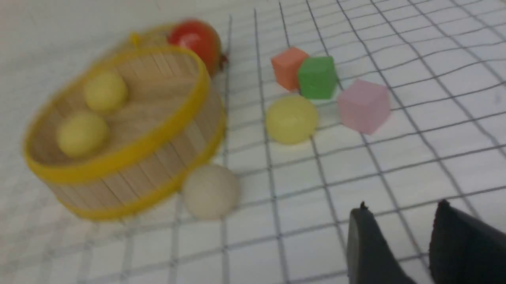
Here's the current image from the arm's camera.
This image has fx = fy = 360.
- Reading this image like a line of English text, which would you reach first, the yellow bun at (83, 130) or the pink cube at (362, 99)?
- the yellow bun
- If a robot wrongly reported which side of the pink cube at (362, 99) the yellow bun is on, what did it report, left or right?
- right
